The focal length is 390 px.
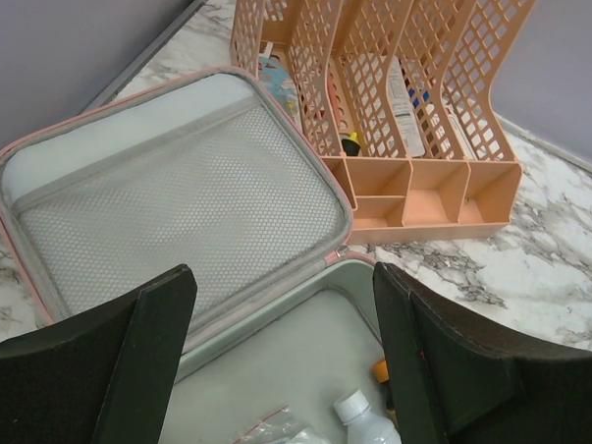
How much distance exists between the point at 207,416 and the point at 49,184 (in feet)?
0.753

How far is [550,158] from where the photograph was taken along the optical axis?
2.111ft

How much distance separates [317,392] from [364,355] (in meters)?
0.062

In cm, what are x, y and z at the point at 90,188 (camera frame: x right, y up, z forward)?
(-16.4, 2.7, 30.9)

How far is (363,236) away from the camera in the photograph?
0.439 m

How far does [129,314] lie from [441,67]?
499 mm

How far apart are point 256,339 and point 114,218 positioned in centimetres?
16.9

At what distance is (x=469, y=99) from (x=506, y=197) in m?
0.159

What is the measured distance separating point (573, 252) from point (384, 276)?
564 mm

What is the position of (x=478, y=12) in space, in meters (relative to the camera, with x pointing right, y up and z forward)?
(0.251, 0.288, 0.521)

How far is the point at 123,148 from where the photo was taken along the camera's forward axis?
32.0 cm

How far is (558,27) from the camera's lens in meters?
0.542

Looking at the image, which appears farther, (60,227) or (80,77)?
(80,77)

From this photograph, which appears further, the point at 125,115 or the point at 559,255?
the point at 559,255

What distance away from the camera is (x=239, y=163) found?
348mm

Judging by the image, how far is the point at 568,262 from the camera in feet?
1.774

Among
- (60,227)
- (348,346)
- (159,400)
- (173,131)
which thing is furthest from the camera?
(348,346)

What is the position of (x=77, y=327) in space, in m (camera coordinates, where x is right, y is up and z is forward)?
(-0.048, -0.023, 0.085)

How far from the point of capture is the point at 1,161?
1.023 feet

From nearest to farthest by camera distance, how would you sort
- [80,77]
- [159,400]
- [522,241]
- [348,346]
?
[159,400] < [348,346] < [80,77] < [522,241]

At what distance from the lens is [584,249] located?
0.562 metres

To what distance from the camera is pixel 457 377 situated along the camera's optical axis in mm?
73

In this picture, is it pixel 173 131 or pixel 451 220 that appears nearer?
pixel 173 131
